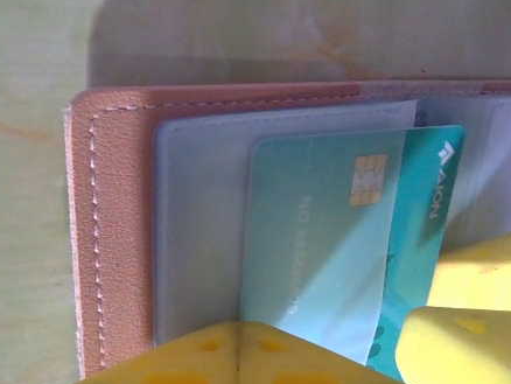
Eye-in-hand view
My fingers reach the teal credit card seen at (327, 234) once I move two centimetres to the right, two centimetres up and one centimetre forward.
